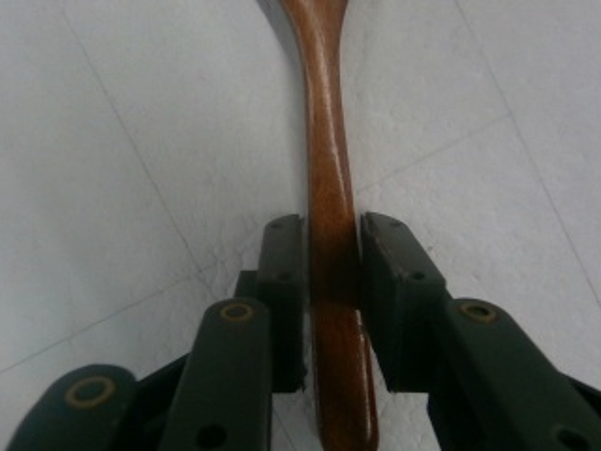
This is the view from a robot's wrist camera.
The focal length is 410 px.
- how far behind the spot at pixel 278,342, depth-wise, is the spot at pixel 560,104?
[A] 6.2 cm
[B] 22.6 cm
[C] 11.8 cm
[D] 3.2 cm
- [D] 3.2 cm
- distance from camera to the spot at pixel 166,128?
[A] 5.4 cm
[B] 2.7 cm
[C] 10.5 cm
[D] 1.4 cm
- [C] 10.5 cm
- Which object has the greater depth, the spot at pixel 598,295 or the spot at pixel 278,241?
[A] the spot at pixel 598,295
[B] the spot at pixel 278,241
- [A] the spot at pixel 598,295
